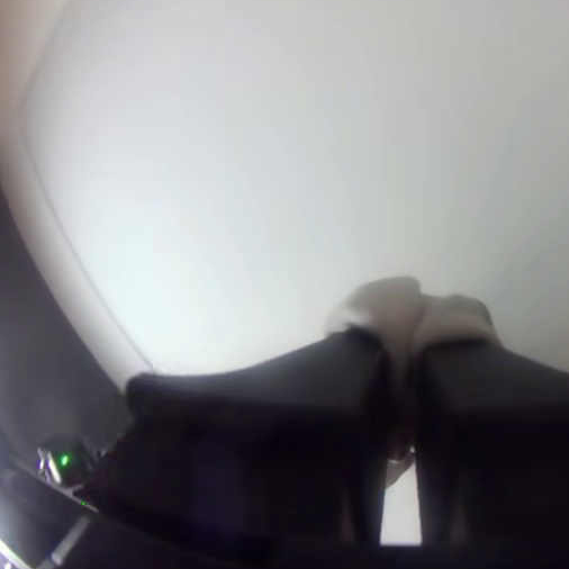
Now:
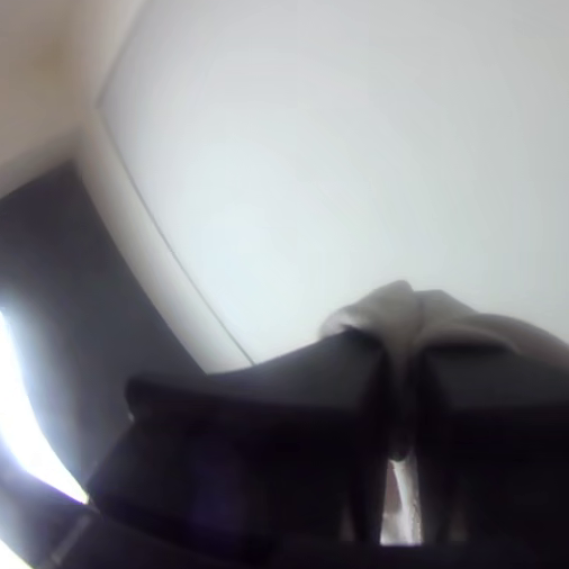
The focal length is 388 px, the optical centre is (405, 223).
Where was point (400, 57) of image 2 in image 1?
[296, 73]
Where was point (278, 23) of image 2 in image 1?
[183, 32]
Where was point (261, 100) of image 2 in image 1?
[162, 113]
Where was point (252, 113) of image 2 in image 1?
[153, 125]
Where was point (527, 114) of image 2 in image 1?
[425, 136]
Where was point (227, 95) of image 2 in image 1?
[132, 105]
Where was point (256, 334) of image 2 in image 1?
[162, 355]
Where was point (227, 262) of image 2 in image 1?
[131, 280]
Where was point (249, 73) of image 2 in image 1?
[152, 84]
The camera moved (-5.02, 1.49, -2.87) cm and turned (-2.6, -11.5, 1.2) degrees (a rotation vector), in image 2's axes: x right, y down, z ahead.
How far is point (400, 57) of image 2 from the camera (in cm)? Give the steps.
Same point in image 1: (296, 73)
Lens distortion: too large to triangulate
Depth by eye: about 56.1 cm
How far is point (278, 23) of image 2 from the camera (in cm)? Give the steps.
Same point in image 1: (183, 32)
Lens distortion: too large to triangulate
Depth by eye: about 61.8 cm
